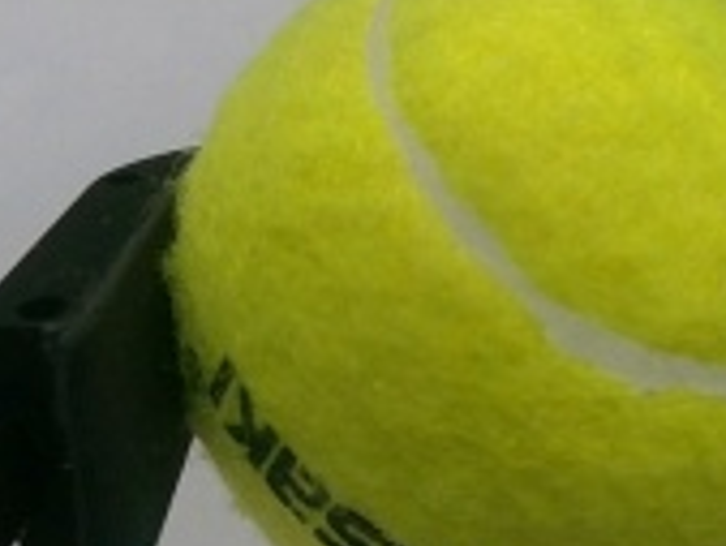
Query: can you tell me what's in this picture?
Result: a close-up of a bright yellow-green tennis ball with dark lettering, against a black gripper part on the left.
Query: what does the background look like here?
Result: it's a plain, light grey backdrop with nothing else on it.
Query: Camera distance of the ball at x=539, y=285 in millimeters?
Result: 68mm
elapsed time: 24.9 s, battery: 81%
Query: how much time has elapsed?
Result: 24.9 s
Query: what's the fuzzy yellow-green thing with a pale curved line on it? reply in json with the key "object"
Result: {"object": "tennis ball"}
